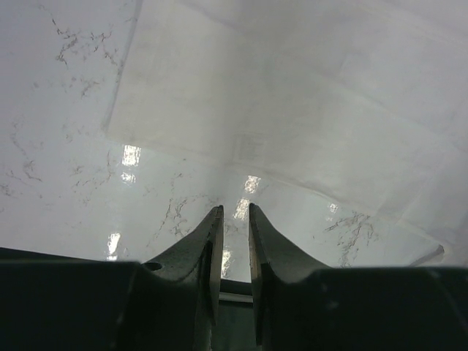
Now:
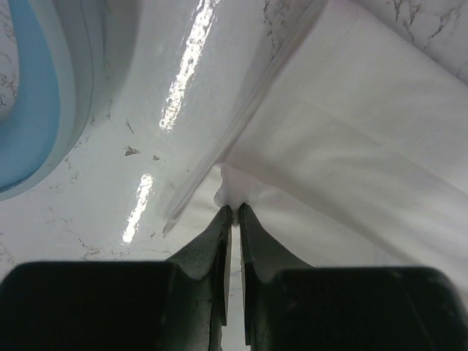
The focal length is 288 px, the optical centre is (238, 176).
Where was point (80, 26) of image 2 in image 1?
out of view
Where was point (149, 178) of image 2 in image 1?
out of view
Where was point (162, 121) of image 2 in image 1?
out of view
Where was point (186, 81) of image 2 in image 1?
out of view
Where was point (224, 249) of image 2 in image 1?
on the gripper
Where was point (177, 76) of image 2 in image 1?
out of view
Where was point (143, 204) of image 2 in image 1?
out of view
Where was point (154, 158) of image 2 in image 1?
out of view
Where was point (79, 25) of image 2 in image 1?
out of view
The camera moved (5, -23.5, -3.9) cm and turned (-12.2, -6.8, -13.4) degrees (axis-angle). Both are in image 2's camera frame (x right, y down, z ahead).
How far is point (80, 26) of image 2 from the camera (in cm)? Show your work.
Same point in image 1: out of view, so can't triangulate
Estimated depth ~ 9.9 cm
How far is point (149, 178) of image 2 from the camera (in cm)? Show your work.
Same point in image 1: out of view, so can't triangulate
Estimated depth ~ 18.4 cm
